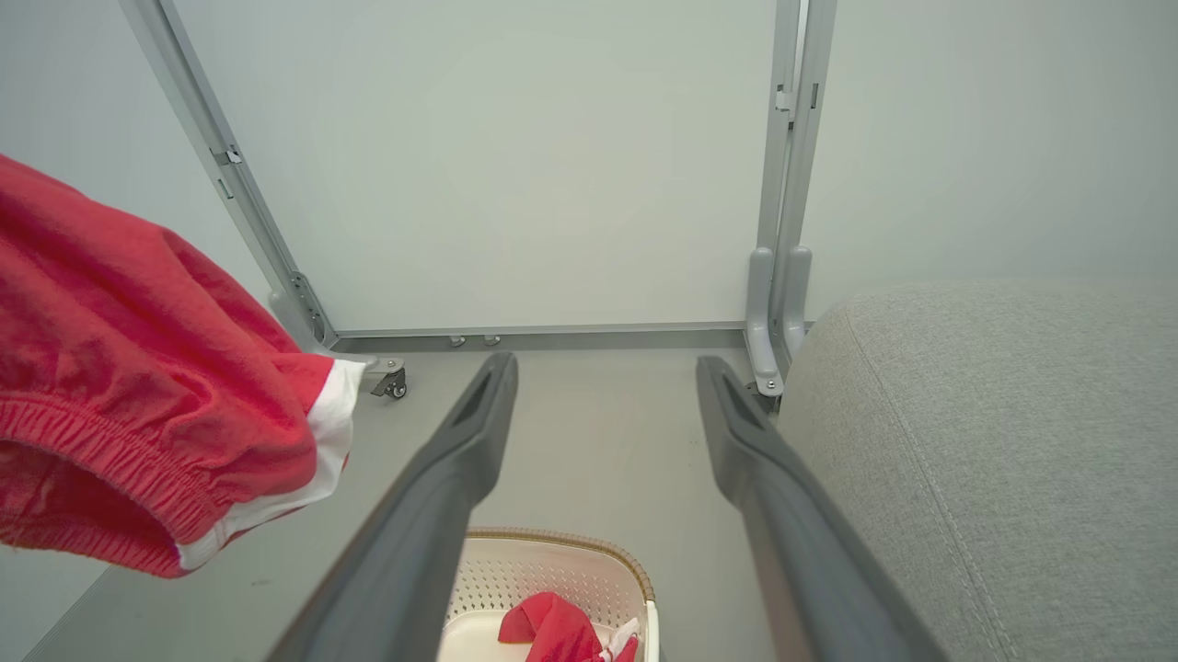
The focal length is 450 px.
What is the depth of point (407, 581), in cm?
6.0
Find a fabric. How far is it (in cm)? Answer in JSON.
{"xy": [178, 419], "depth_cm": 16.9}
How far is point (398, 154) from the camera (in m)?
0.805
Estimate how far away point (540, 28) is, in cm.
67.1
